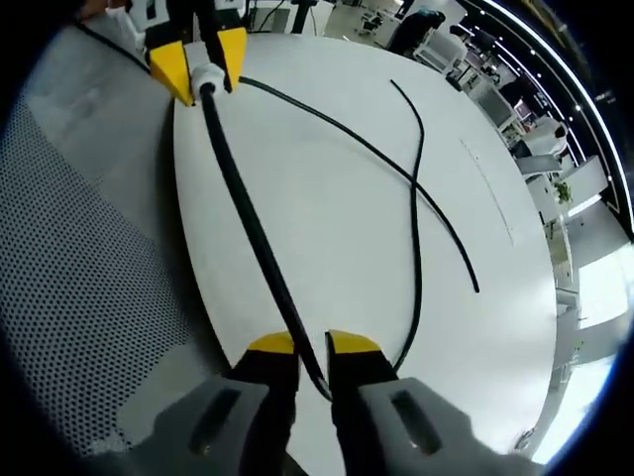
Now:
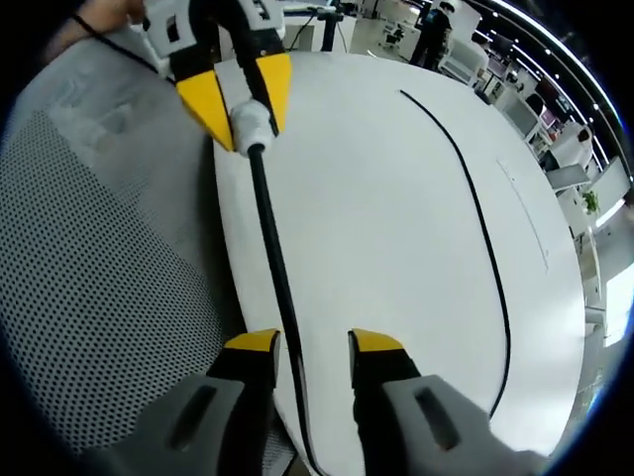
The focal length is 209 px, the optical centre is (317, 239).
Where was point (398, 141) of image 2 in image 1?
[360, 117]
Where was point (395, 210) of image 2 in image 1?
[351, 181]
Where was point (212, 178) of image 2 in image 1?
[173, 152]
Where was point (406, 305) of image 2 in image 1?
[361, 274]
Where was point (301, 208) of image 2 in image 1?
[255, 177]
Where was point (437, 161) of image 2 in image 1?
[399, 138]
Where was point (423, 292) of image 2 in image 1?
[379, 261]
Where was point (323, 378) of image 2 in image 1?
hidden
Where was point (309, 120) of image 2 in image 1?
[271, 96]
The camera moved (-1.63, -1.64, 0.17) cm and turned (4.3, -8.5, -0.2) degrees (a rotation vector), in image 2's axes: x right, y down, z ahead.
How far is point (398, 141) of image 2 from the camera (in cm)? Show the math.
Match in image 1: (360, 117)
Lens distortion: too large to triangulate
Estimated depth ~ 27.3 cm
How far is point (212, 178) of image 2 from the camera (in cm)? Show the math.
Match in image 1: (173, 152)
Lens distortion: too large to triangulate
Estimated depth ~ 21.8 cm
